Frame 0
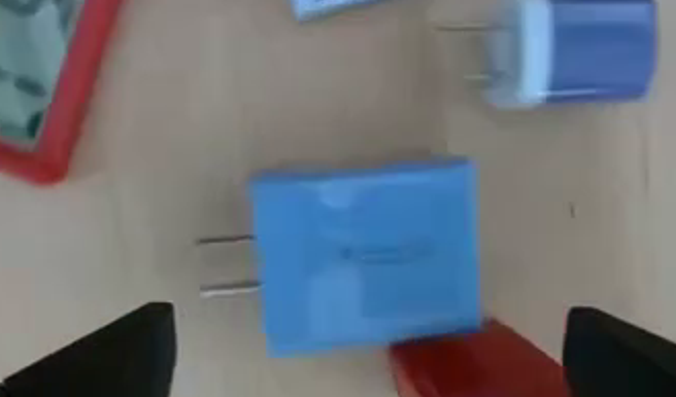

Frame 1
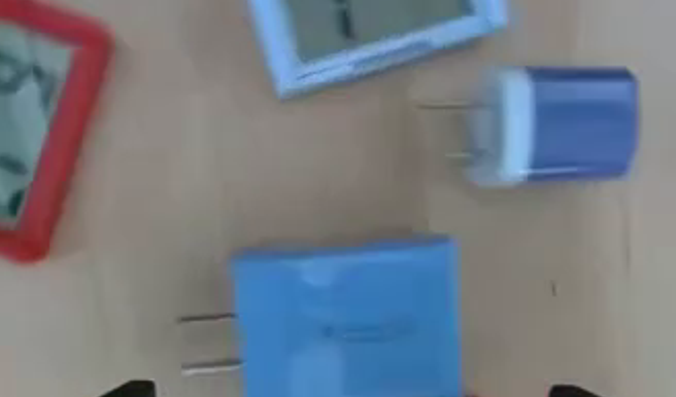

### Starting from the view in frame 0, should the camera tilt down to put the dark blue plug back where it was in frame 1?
no

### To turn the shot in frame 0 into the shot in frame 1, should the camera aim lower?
no

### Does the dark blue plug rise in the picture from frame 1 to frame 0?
yes

